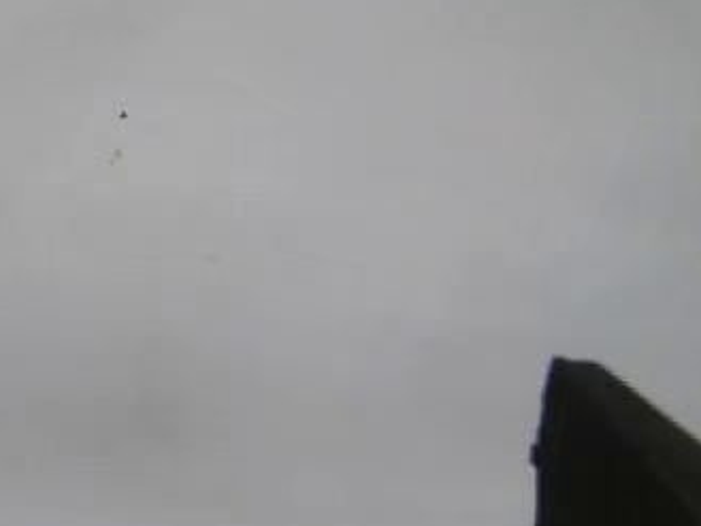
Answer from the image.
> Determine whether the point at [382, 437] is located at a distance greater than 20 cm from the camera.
Yes
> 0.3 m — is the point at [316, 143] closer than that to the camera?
No
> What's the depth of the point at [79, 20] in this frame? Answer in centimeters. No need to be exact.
Estimated at 44 cm.
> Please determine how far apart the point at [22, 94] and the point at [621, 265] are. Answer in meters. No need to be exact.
0.23 m
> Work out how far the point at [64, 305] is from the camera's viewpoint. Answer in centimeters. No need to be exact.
About 37 cm from the camera.
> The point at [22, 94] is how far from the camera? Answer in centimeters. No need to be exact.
41 cm from the camera.
